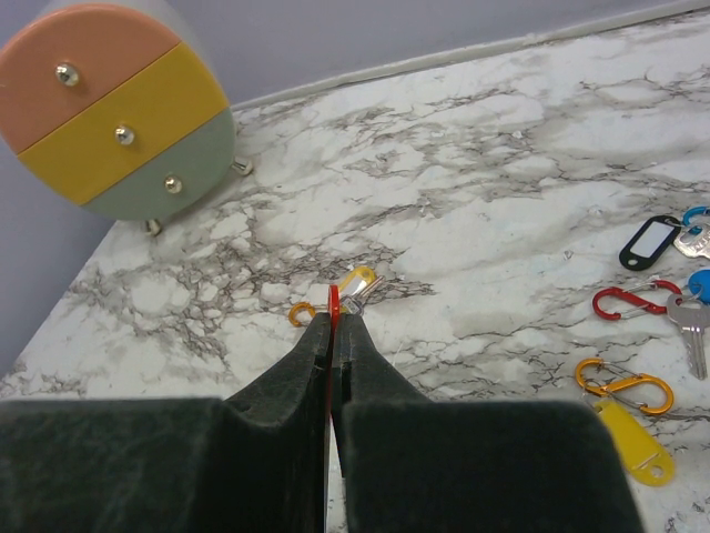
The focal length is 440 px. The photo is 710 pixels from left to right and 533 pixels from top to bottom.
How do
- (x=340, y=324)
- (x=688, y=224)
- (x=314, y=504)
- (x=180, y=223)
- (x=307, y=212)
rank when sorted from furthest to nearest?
(x=180, y=223)
(x=307, y=212)
(x=688, y=224)
(x=340, y=324)
(x=314, y=504)

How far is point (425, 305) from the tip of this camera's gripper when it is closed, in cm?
21.2

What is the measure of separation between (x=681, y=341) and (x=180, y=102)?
0.506 metres

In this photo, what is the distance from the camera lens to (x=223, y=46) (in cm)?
67.2

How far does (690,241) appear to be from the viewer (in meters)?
0.289

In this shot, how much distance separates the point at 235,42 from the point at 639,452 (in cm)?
70.2

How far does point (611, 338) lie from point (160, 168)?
1.624ft

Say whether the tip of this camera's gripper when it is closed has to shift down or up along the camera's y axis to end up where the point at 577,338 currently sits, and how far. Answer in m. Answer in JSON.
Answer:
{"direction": "down", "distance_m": 0.028}

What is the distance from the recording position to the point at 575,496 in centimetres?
3.0

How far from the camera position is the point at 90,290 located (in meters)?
0.590

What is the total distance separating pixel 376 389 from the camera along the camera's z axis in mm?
83

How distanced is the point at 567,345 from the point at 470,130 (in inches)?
10.05

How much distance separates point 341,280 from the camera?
406 mm

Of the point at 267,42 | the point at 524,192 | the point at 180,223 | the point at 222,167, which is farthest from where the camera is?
the point at 267,42

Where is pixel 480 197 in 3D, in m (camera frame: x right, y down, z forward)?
(0.111, -0.064, 0.393)

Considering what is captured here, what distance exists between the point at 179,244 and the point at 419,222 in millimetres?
327

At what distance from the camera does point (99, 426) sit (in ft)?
0.107

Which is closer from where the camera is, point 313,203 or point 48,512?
point 48,512

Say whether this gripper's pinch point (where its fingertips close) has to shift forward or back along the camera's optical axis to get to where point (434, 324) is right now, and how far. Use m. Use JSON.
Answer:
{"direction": "forward", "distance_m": 0.189}

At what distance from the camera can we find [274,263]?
0.459 meters

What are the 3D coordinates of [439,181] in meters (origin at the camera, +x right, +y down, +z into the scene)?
(0.081, -0.085, 0.426)

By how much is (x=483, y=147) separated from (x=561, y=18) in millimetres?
216

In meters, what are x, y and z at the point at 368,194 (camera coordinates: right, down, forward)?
(0.012, -0.077, 0.459)

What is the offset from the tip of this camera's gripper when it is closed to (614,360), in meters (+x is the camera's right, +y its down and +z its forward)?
(0.167, 0.039, 0.121)

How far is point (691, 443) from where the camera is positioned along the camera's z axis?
231mm

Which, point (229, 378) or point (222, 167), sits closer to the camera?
point (229, 378)

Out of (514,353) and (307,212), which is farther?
(307,212)
